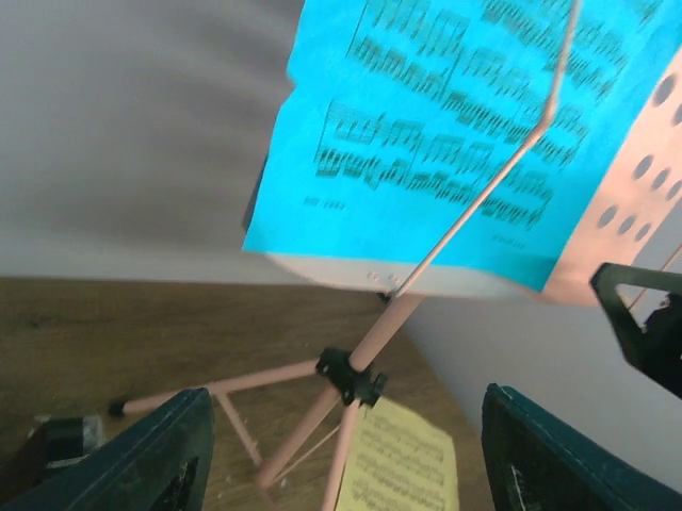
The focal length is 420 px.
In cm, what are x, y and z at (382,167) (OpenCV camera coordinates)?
(1.6, -4.0, 18.2)

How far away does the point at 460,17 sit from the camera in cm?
16.8

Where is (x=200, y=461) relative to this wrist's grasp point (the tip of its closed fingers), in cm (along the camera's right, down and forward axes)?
(-3.1, 0.8, -0.8)

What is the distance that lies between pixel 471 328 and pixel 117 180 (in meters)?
0.754

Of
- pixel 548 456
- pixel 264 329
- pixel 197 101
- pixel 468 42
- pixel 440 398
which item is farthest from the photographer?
pixel 440 398

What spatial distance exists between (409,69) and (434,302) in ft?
2.944

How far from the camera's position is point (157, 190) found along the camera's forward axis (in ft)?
2.062

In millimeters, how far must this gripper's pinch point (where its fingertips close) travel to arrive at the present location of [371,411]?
704

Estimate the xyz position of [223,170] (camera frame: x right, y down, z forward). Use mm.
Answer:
(-193, -140, 661)

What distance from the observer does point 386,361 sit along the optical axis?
34.96 inches

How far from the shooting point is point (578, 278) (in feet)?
1.176

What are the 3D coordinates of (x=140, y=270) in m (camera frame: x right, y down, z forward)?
(-0.351, 0.020, 0.710)

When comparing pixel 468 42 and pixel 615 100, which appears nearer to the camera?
pixel 468 42

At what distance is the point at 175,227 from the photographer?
68.8 cm

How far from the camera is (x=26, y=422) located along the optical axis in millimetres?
470

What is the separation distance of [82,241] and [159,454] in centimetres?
66.6

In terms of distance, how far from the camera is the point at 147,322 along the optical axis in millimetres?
660

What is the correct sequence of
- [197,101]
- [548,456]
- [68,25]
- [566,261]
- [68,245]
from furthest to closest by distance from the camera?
1. [68,245]
2. [197,101]
3. [68,25]
4. [566,261]
5. [548,456]

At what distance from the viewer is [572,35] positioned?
20.1 cm

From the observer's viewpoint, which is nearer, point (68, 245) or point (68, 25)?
point (68, 25)

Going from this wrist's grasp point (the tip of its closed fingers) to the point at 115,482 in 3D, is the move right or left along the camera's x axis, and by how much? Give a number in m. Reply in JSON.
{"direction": "left", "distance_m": 0.032}

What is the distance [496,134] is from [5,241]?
25.65 inches

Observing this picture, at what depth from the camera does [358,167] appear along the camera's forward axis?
0.572ft

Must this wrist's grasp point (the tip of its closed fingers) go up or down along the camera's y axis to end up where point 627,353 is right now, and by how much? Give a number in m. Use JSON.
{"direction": "down", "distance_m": 0.021}

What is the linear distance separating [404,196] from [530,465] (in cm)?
14.2

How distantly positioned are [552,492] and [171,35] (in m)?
0.588
